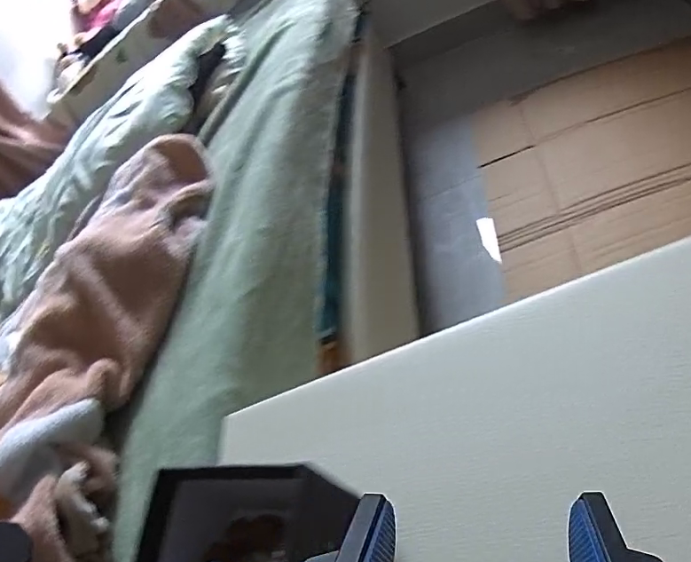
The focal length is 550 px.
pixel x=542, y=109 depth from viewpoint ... 44.8 in
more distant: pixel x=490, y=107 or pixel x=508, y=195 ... Pixel x=490, y=107
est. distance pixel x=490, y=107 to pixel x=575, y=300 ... 44.1 in
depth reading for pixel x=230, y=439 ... 13.2 in
